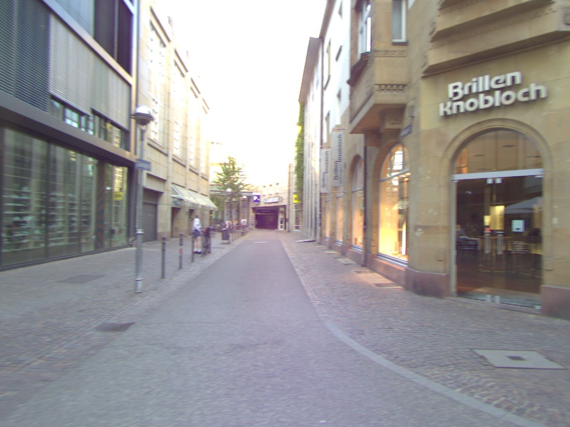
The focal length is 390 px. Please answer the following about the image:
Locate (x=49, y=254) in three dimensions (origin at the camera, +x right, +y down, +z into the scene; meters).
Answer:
(-7.46, 1.24, 11.95)

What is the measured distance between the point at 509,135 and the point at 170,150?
22.2 meters

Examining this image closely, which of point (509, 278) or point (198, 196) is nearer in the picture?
point (509, 278)

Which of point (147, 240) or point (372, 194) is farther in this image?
point (147, 240)

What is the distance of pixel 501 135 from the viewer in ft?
26.9

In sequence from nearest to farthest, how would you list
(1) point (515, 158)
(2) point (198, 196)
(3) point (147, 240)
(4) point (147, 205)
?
(1) point (515, 158) → (3) point (147, 240) → (4) point (147, 205) → (2) point (198, 196)

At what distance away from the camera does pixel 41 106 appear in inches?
442

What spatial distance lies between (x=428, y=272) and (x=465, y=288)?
126cm

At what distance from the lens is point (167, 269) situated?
1101 centimetres

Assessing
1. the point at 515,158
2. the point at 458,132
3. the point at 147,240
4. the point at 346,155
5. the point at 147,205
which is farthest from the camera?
the point at 147,205

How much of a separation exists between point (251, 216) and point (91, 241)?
45624mm

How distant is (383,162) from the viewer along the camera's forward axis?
11.6m

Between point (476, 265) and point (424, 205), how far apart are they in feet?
17.8

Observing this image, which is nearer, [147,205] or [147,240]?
[147,240]

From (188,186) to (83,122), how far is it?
1857cm

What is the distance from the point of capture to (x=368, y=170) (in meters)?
11.8

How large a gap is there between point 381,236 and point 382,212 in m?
0.69

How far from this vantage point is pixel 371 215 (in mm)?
11610

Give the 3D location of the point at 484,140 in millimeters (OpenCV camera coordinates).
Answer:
(4313, -1526, 8530)

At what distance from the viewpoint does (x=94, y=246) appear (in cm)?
1503

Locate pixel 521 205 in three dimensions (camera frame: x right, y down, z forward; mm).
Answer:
(11410, -390, 19145)

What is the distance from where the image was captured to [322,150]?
19952mm

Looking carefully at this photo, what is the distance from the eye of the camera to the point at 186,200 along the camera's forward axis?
31071 mm
